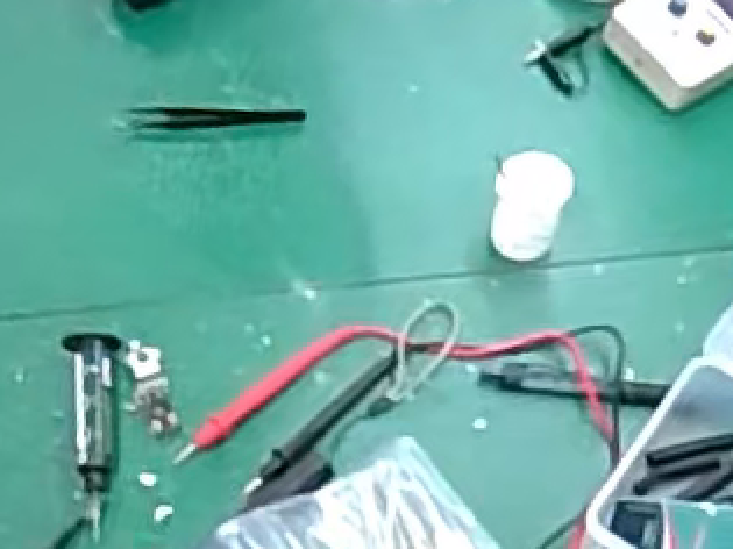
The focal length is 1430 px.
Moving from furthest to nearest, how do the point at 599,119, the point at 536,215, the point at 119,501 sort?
the point at 599,119, the point at 536,215, the point at 119,501

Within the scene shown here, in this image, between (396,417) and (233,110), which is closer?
(396,417)

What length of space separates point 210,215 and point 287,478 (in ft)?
0.614

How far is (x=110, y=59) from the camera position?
35.53 inches

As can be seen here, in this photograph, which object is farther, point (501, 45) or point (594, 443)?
point (501, 45)

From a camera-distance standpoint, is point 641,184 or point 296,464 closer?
point 296,464

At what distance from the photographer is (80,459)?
72.9 cm

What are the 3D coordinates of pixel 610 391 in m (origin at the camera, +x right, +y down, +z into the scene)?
(0.129, 0.063, 0.782)

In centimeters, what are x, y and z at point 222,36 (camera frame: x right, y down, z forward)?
(-9.3, -15.2, 92.2)

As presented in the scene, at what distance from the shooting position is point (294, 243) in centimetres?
83.0

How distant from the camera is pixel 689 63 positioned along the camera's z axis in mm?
895

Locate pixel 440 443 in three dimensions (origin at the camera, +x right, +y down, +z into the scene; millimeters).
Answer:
(39, 90, 767)

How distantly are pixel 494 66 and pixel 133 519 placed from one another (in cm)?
37.5

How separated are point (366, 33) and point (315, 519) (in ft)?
1.149

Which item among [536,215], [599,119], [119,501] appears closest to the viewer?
[119,501]

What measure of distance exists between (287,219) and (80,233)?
0.122m

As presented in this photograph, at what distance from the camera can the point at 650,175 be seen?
870 millimetres

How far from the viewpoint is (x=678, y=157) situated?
0.878m

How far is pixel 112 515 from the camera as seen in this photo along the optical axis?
72.3cm

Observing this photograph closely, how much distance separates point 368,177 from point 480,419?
0.542 ft

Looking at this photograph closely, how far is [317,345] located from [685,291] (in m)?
0.209

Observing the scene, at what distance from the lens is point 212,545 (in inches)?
27.86

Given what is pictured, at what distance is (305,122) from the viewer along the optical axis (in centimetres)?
87.7
